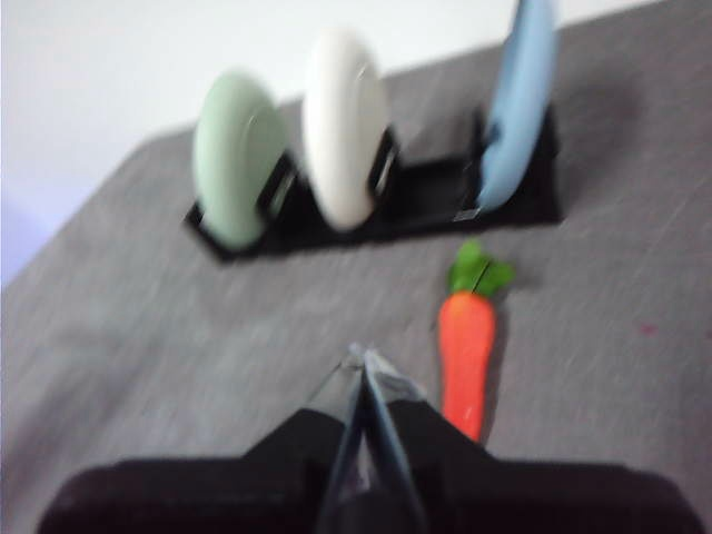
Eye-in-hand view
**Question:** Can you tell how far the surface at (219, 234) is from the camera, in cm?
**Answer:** Somewhere near 52 centimeters.

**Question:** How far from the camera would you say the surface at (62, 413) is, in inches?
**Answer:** Looks like 22 inches.

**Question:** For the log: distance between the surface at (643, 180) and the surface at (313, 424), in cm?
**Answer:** Looks like 45 centimeters.

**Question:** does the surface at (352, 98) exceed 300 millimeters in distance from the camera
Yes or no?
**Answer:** yes

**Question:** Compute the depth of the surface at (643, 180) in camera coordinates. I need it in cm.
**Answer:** Approximately 45 centimeters.

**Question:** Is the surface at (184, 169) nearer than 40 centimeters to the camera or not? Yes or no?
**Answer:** no

